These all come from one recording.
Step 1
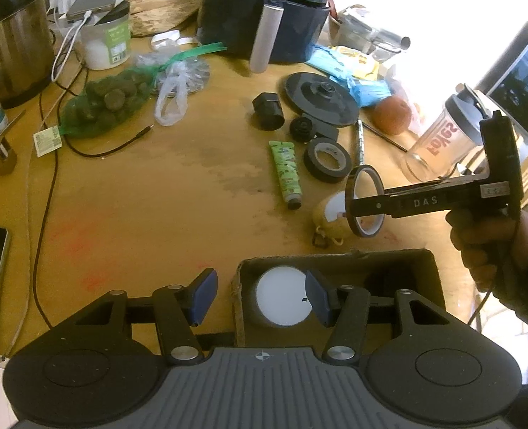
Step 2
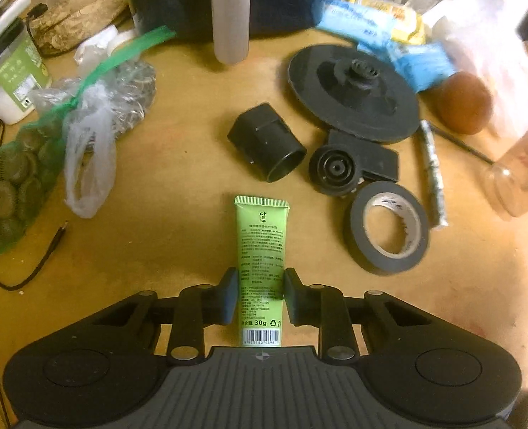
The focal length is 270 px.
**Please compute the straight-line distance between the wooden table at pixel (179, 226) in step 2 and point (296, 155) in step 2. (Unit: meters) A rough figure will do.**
Around 0.10 meters

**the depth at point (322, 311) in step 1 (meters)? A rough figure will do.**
Around 0.11 meters

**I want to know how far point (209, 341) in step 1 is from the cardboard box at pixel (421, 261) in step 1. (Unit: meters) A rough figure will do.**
Around 0.26 meters

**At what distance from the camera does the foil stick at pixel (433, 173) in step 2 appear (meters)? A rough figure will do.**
Around 0.21 meters

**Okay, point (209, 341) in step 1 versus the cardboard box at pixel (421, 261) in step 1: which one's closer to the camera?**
Point (209, 341) in step 1

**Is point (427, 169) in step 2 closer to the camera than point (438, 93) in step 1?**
Yes

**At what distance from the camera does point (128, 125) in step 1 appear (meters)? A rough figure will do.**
Around 0.33 meters

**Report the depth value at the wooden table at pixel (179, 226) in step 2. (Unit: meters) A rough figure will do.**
Around 0.19 meters

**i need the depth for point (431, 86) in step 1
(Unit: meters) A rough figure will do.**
Around 0.42 meters

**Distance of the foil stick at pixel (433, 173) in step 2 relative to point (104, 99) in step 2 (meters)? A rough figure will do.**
Around 0.32 meters

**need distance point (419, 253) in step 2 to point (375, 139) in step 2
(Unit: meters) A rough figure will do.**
Around 0.11 meters

